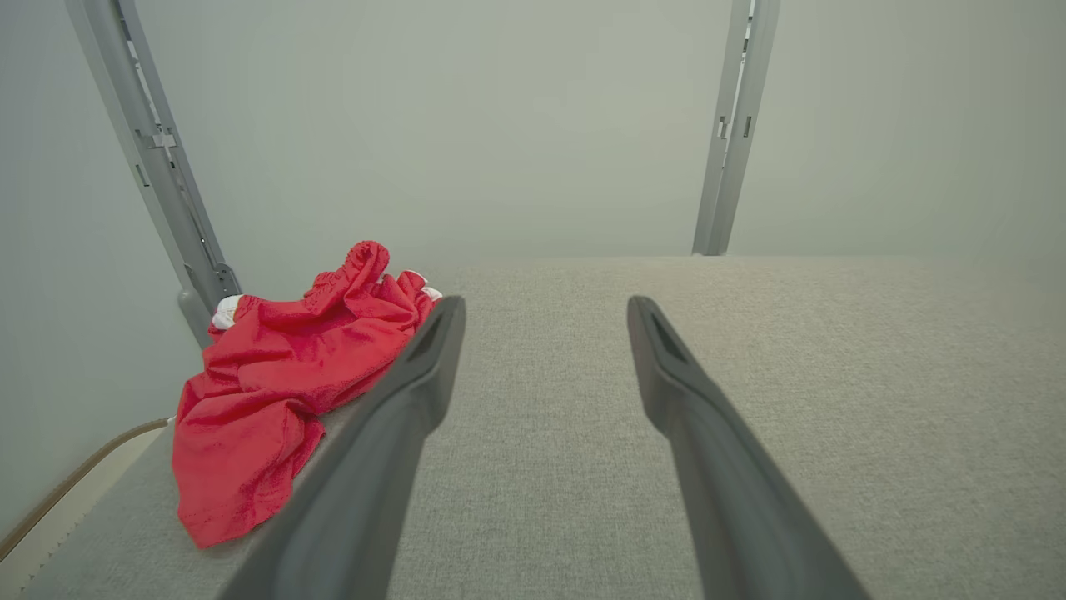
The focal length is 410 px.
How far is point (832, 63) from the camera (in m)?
0.67
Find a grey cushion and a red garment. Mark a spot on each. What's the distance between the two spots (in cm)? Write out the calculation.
Grey cushion: pixel (883, 359), depth ≈ 31.1 cm
Red garment: pixel (305, 351), depth ≈ 32.7 cm
Gap across the image ≈ 46.2 cm
Depth gap = 32.7 − 31.1 = 1.6 cm
Straight-line distance = √(gap across the image² + depth gap²) = √(46.2² + 1.6²) = 46.2 cm
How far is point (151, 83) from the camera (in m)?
0.66
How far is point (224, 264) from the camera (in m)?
0.82
